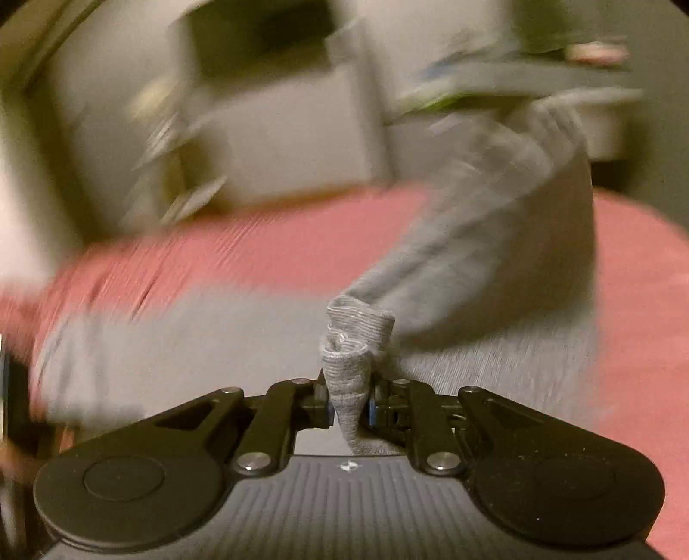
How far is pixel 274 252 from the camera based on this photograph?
48.6 centimetres

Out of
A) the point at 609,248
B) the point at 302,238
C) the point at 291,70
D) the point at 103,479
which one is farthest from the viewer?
the point at 291,70

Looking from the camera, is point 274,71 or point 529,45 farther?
point 274,71

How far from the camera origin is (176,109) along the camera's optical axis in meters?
1.606

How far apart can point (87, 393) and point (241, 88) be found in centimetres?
182.2

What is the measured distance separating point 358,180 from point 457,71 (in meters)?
0.893

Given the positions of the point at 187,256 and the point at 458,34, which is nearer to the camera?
the point at 187,256

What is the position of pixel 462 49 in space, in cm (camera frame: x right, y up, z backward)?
(52.6, 112.8, -109.3)

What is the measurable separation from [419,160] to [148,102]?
1.613 m

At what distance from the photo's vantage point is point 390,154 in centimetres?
148.5

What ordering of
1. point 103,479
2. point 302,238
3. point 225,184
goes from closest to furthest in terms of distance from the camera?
point 103,479 < point 302,238 < point 225,184

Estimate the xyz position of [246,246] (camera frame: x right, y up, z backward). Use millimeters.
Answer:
(-170, 79, -517)

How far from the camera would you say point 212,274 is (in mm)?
474

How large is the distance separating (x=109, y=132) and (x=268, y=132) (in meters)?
1.303

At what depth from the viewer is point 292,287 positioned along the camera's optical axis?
1.326 ft

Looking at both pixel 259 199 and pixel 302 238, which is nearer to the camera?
pixel 302 238

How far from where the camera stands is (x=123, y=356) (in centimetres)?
33.9

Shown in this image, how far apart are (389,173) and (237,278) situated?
4.226ft

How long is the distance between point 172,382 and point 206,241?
35.0 cm

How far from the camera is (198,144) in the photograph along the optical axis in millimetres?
1698

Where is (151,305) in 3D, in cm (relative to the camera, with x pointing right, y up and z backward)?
(-32.8, -2.0, -46.2)

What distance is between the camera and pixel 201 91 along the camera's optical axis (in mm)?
1533

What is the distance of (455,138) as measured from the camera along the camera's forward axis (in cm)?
116.2
